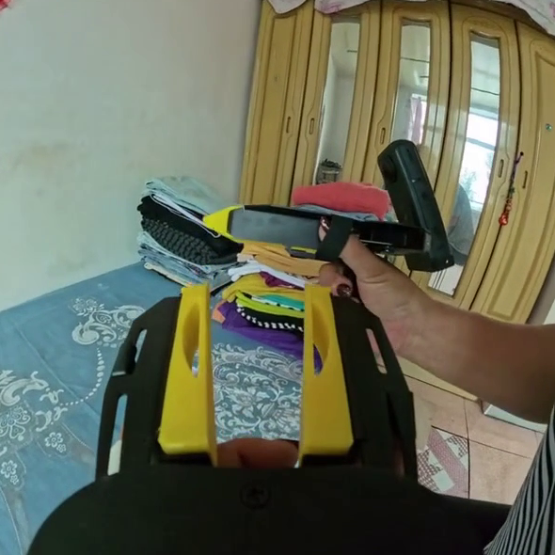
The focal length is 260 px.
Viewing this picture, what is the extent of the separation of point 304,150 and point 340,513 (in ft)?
5.913

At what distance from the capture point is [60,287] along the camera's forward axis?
93.8cm

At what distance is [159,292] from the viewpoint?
1.069m

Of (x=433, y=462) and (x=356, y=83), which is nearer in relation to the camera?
(x=433, y=462)

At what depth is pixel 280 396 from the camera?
0.653 m

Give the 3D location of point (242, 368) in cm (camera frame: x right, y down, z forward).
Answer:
(-10.1, 26.4, 73.8)

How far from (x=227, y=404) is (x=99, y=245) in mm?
991

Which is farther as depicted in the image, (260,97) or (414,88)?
(260,97)

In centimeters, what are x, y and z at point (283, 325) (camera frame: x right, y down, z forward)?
(2.0, 15.0, 83.1)

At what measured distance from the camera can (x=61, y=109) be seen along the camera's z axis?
2.309 feet

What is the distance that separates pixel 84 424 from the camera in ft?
1.459

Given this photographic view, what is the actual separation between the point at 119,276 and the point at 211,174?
905 millimetres

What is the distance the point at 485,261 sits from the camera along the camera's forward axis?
4.406 ft

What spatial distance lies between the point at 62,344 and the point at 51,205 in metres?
0.588

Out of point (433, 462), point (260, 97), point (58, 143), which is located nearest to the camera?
point (58, 143)

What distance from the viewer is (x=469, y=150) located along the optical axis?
1259mm

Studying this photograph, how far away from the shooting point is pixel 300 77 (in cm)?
146.3

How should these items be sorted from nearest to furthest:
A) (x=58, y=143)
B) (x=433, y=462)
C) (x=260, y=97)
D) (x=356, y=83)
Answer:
(x=58, y=143)
(x=433, y=462)
(x=356, y=83)
(x=260, y=97)

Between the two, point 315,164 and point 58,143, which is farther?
point 315,164

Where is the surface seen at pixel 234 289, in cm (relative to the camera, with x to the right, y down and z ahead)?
(-14.4, 3.9, 88.2)

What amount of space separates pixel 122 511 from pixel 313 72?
6.454 ft

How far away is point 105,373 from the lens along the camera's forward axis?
0.596 meters

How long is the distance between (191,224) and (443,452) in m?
1.837
